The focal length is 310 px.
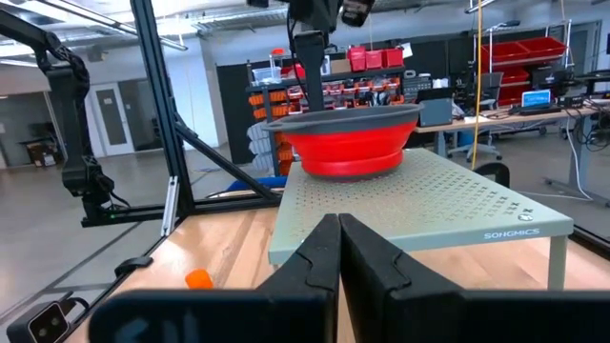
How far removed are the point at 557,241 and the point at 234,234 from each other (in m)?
0.53

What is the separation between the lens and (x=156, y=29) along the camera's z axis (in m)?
0.69

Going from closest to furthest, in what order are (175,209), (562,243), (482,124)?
1. (562,243)
2. (175,209)
3. (482,124)

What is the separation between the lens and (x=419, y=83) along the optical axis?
11.333 feet

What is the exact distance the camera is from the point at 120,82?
5031 mm

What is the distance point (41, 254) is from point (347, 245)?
358.8 cm

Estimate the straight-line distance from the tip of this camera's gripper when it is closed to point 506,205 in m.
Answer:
0.22

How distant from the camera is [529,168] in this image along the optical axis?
337.4 cm

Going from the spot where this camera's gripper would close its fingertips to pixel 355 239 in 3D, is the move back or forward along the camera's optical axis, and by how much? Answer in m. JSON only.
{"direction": "back", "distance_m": 0.027}

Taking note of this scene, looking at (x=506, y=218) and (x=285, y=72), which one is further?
(x=285, y=72)

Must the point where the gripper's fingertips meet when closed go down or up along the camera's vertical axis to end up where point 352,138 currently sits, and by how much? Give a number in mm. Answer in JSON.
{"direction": "up", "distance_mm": 58}

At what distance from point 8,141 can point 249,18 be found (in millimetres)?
4578

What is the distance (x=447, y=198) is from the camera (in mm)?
291

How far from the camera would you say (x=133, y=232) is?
3.00 metres

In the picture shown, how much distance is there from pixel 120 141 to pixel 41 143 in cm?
135.0

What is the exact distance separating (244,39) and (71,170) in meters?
4.86

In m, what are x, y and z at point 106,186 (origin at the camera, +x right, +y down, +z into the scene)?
(-0.525, 0.034, 0.798)

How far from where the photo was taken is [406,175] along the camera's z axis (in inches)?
14.74

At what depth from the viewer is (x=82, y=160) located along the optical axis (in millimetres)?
748

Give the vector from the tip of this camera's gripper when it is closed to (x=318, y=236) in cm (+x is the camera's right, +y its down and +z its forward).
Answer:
(-0.7, -0.1, -2.5)

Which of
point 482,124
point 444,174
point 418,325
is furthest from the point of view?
point 482,124

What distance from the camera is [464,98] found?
2.73m

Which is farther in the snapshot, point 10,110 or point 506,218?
point 10,110

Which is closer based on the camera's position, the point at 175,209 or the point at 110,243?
the point at 175,209

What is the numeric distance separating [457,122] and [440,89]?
0.27 meters

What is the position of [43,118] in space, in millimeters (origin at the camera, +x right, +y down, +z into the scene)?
(-4489, -936, 5173)

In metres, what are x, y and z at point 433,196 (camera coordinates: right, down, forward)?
(0.124, 0.023, 0.300)
